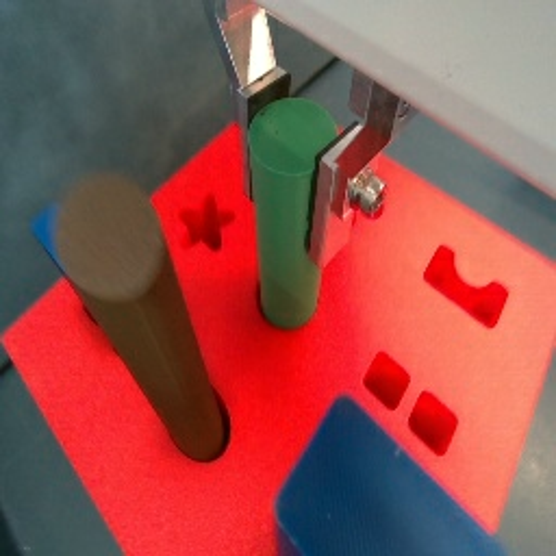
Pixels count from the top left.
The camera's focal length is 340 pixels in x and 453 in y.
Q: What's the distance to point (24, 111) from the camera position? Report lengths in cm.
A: Approx. 22.5 centimetres
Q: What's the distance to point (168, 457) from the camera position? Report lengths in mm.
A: Approx. 155 millimetres
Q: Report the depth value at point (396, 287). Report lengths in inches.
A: Approx. 7.6 inches
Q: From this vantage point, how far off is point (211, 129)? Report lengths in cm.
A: Approx. 30.0 centimetres
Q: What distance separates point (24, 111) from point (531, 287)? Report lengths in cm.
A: Approx. 32.5 centimetres
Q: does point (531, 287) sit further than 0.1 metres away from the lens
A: Yep
